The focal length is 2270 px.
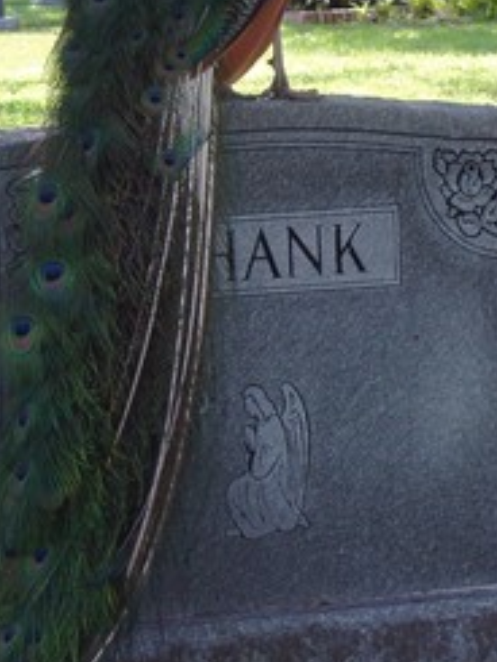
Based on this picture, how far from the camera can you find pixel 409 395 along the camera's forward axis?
4.95 m

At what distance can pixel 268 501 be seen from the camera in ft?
16.0

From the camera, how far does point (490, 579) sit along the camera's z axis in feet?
16.4

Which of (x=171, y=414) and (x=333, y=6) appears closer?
(x=171, y=414)

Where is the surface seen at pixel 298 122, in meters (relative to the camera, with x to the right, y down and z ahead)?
(0.11, -0.44, 4.82)

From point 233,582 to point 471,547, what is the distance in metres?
0.54

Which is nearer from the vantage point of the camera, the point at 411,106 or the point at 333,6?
the point at 411,106

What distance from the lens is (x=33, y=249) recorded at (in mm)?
4502

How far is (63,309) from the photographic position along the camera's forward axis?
4452mm

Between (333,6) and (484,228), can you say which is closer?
(484,228)

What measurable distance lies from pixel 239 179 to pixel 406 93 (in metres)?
10.9

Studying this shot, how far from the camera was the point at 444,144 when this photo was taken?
4.93 meters

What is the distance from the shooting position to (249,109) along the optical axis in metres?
4.79

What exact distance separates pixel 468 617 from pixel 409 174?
0.95 meters

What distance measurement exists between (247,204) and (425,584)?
924 millimetres

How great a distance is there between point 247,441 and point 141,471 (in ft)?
1.17

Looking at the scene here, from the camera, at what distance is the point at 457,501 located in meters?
5.00

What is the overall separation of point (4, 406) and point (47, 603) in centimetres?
45

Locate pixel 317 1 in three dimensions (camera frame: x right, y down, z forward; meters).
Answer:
(0.72, -3.42, 23.47)

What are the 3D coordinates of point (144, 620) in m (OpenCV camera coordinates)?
(-0.21, 0.59, 4.72)

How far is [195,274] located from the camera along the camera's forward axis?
15.2ft
